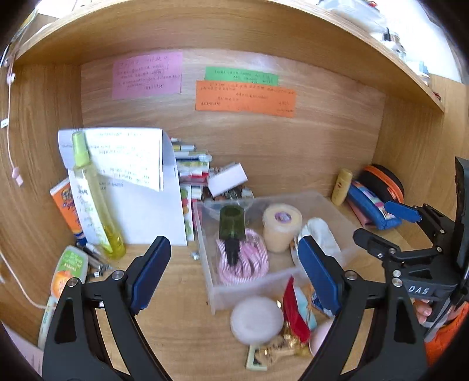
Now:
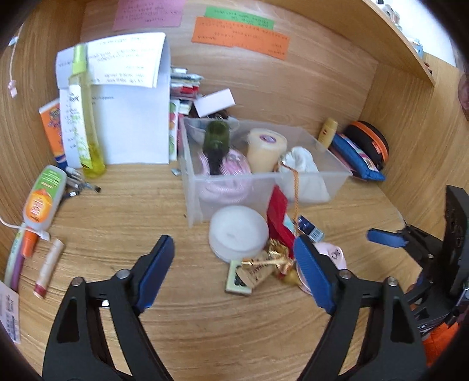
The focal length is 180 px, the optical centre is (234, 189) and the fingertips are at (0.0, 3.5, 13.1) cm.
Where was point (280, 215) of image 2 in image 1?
[295, 306]
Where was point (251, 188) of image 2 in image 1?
[267, 277]
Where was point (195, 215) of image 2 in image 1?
[217, 306]
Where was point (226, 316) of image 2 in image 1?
out of view
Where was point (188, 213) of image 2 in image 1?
[210, 301]
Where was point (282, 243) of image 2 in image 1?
[295, 330]
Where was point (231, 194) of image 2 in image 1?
[248, 282]
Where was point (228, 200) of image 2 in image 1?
[246, 290]
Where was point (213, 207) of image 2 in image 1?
[232, 297]
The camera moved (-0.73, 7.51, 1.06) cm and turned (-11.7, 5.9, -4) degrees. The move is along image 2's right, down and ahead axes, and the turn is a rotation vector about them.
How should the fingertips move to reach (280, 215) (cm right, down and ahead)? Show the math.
In image 1: (295, 306)
Lens distortion: too large to triangulate
Estimated depth ≈ 16.9 cm
Right of the camera ≈ 4.5 cm
Down from the camera ≈ 2.5 cm
From the fingertips = (right, down, depth) - fingertips = (4.5, 2.5, 16.9) - (0.0, 3.5, 13.1) = (4.5, -1.0, 3.8) cm
Between the fingers? no
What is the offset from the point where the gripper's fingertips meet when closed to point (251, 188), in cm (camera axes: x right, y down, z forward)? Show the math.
In image 1: (267, 277)
Lens distortion: too large to triangulate
Estimated depth ≈ 20.1 cm
Right of the camera = (x - centre x) * depth / focal length = (251 - 234) * 20.1 / 180 = 1.9 cm
Down from the camera = (y - centre y) * depth / focal length = (188 - 189) * 20.1 / 180 = -0.1 cm
From the fingertips = (right, down, depth) - fingertips = (1.9, -0.1, 20.1) - (0.0, 3.5, 13.1) = (1.9, -3.6, 7.0) cm
Between the fingers? no
